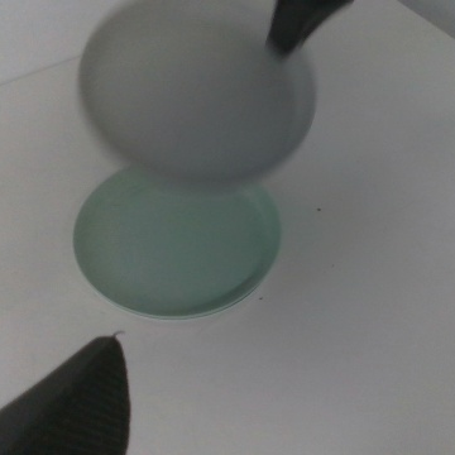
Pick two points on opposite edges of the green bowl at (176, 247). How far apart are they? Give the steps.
Physical size ≈ 18.1 cm
Edges: (73, 232), (273, 261)
Apparent size = √((273 − 73)² + (261 − 232)²) = 202 px
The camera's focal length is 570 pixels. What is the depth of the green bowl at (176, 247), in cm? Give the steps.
Depth = focal length × physical size / apparent size = 570 × 18.1 / 202 = 51.1 cm
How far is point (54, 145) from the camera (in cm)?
59.9
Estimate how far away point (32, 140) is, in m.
0.600
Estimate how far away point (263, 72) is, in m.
0.425
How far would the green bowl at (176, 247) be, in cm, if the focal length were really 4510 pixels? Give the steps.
Depth = focal length × physical size / apparent size = 4510 × 18.1 / 202 = 404.1 cm
